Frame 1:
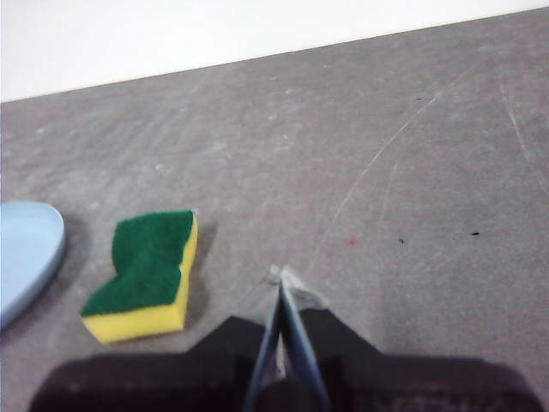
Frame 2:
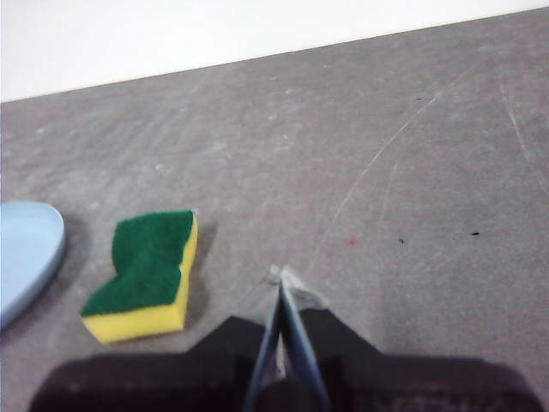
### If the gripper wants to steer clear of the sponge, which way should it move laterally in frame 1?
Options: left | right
right

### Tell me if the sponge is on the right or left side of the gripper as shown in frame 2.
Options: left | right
left

